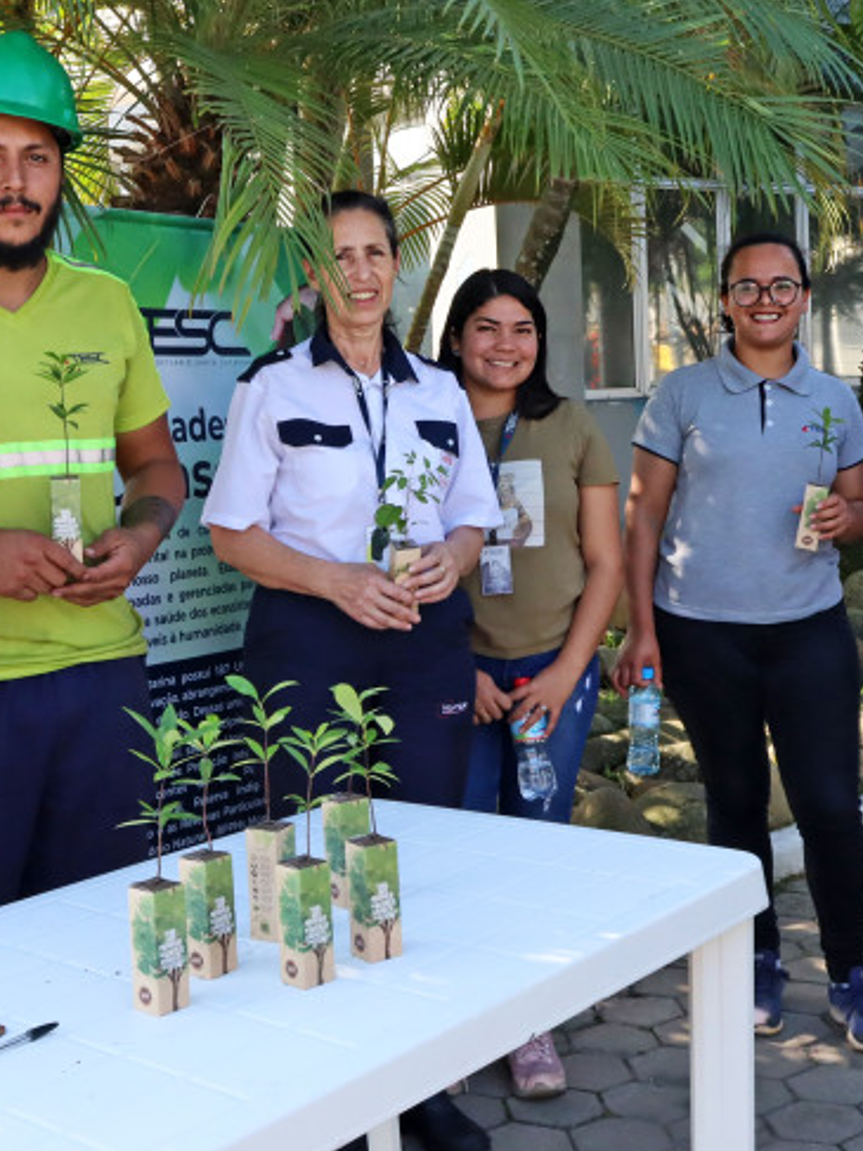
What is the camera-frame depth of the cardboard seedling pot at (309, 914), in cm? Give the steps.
Edge pixels: (302, 855), (309, 988)
Real size across the view ≈ 17.4 cm
Size in the image = √((309 − 302)² + (988 − 855)²) = 133 px
Focal length ≈ 1590 px
Depth = focal length × real size ÷ size in the image = 1590 × 17.4 ÷ 133 = 208.0 cm
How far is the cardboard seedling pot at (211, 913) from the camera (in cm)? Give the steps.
Edge pixels: (204, 847), (213, 978)
Real size across the view ≈ 17.4 cm
Size in the image = √((213 − 204)² + (978 − 847)²) = 131 px
Depth = focal length × real size ÷ size in the image = 1590 × 17.4 ÷ 131 = 211.2 cm
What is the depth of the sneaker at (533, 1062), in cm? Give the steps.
Edge pixels: (536, 1035), (552, 1098)
Real size across the view ≈ 15.4 cm
Size in the image = √((552 − 536)² + (1098 − 1035)²) = 65 px
Depth = focal length × real size ÷ size in the image = 1590 × 15.4 ÷ 65 = 376.7 cm
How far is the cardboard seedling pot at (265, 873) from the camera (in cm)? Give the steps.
Edge pixels: (270, 819), (270, 941)
Real size across the view ≈ 17.0 cm
Size in the image = 941 − 819 = 122 px
Depth = focal length × real size ÷ size in the image = 1590 × 17.0 ÷ 122 = 221.6 cm
